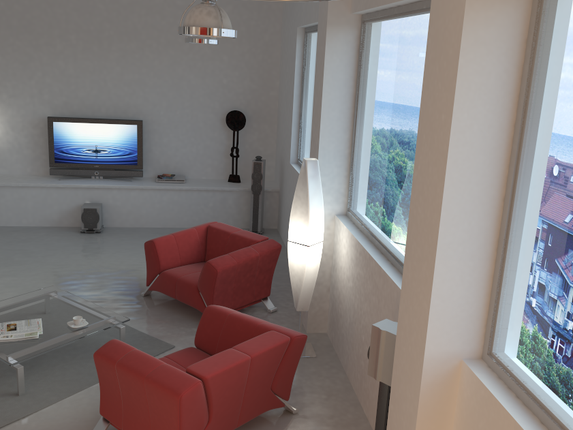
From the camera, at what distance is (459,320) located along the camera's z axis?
2921mm

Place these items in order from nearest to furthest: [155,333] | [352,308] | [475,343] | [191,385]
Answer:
[475,343], [191,385], [352,308], [155,333]

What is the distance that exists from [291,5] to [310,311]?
4.57 metres

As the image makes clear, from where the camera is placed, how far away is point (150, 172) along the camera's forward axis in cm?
958

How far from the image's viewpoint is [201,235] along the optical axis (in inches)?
265

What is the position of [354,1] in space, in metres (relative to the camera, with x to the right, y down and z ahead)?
(0.57, -1.80, 5.07)

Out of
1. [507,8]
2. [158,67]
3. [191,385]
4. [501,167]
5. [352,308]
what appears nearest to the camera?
[507,8]

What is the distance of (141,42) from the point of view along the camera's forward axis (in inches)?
357

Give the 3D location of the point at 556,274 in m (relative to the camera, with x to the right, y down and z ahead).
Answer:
(1.09, 0.24, 2.43)

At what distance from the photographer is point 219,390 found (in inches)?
147

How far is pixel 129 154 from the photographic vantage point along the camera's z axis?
9.22 metres

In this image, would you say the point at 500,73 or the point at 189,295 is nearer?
the point at 500,73

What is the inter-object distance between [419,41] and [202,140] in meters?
6.04

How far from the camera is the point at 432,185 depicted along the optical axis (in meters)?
2.87

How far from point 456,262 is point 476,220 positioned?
0.71ft

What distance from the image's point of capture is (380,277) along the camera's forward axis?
14.1 ft

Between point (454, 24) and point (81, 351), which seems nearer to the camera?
point (454, 24)

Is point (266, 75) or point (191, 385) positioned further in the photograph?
point (266, 75)

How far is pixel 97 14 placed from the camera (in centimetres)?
887

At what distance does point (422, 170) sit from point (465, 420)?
1243mm

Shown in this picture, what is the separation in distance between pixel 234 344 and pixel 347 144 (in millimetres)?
2121

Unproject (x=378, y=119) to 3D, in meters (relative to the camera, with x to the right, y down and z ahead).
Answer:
(0.73, -0.76, 4.80)

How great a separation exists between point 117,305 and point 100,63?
14.2 feet
